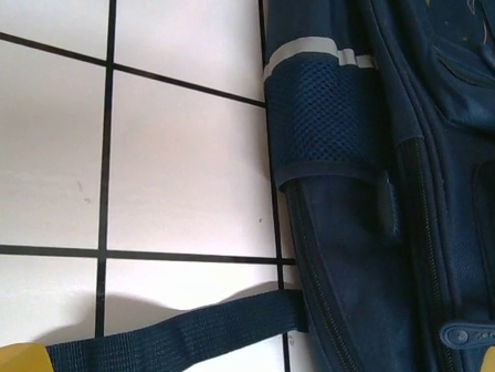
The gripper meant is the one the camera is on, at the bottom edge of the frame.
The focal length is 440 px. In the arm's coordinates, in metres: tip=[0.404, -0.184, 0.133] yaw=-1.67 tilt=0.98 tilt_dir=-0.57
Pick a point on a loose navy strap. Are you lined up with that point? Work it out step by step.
Loose navy strap: at (175, 348)
Where the gripper would land if lowered vertically: (112, 369)
Gap right in the picture ≈ 0.027 m
Gap up in the picture ≈ 0.009 m
Picture right, in the arm's axes = (cos(yaw), sin(yaw)) = (cos(-1.67), sin(-1.67)) = (-0.099, -0.995)
Picture up, in the arm's axes = (-sin(yaw), cos(yaw)) = (0.995, -0.099)
Move = gap right × picture right + gap up × picture up = 0.027 × (-0.099, -0.995) + 0.009 × (0.995, -0.099) = (0.006, -0.028) m
Target = tip + move = (0.404, -0.184) + (0.006, -0.028) = (0.410, -0.212) m
Distance to move = √(0.006² + (-0.028)²) = 0.029 m
Lined up (within 0.02 m)? 0.029 ≥ 0.02, so no
